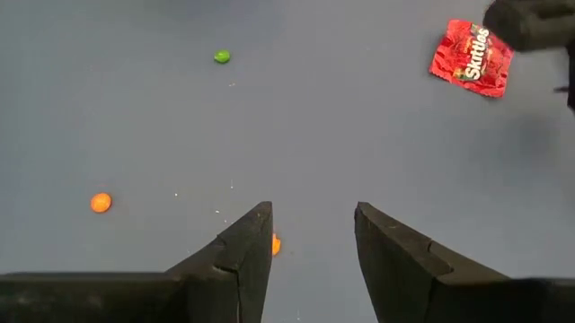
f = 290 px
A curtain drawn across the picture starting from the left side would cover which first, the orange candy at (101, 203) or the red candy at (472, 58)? the orange candy
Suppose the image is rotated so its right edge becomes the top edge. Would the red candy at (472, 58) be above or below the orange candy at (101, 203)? above
